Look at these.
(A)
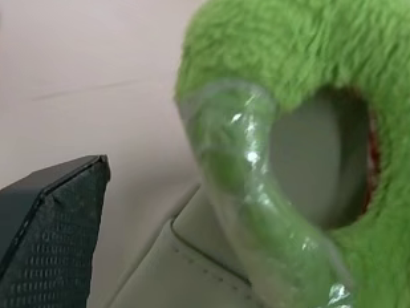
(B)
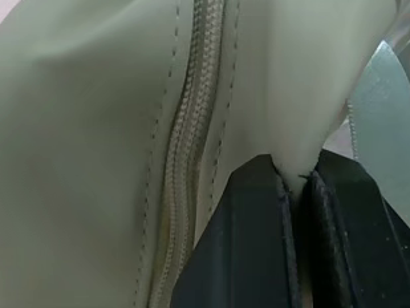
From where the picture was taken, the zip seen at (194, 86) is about 0.105 meters away.
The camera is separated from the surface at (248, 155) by 0.105 meters.
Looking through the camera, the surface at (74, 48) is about 0.105 meters away.
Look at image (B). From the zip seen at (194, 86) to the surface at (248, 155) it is 0.018 meters.
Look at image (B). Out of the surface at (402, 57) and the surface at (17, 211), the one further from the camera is the surface at (402, 57).
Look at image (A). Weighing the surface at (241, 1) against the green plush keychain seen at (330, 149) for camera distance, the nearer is the surface at (241, 1).
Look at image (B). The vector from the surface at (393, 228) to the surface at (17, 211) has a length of 0.083 meters.
